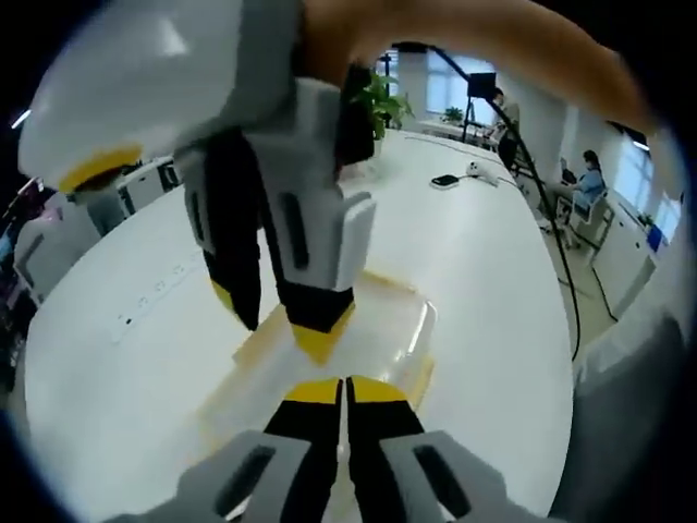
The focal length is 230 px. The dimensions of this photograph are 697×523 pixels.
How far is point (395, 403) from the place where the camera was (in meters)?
0.075

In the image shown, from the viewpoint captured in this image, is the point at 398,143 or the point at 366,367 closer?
the point at 366,367

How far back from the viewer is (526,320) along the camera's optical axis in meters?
0.224

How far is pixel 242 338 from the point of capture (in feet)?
0.740

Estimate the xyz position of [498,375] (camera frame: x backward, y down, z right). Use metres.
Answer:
(-0.179, 0.108, 0.159)

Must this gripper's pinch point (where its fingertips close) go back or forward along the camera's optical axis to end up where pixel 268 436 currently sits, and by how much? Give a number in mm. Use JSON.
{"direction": "back", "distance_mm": 72}

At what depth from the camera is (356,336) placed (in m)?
0.230

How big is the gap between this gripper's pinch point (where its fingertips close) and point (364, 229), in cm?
8.1

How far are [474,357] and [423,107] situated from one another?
4.602 metres

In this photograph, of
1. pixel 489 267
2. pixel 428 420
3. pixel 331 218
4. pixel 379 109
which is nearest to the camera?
pixel 331 218

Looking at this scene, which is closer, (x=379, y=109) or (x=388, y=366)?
(x=388, y=366)

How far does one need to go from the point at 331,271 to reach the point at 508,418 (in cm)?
22.4

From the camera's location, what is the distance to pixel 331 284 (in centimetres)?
7.8

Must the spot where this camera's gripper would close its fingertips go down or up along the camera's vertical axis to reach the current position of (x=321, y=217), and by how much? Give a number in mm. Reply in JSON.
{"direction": "up", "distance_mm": 66}

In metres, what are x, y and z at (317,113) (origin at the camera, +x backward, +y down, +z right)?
(-0.050, -0.041, -0.007)

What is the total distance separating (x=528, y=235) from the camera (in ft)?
1.226

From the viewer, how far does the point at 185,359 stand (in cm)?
19.9

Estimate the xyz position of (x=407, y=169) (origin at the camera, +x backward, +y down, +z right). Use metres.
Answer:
(-0.652, -0.314, 0.198)

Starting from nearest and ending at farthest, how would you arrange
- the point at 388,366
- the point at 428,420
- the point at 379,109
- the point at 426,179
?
the point at 428,420, the point at 388,366, the point at 379,109, the point at 426,179

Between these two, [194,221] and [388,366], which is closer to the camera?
[194,221]

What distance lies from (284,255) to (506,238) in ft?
1.468

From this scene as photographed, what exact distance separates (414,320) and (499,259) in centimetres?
20.6

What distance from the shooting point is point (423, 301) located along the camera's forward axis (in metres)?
0.261

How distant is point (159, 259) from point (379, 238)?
416 mm

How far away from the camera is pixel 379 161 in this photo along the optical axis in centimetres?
70.9

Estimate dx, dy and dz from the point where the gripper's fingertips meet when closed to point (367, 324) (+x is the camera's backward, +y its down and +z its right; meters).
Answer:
(-0.116, 0.007, 0.027)

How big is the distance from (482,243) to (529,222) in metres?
0.234
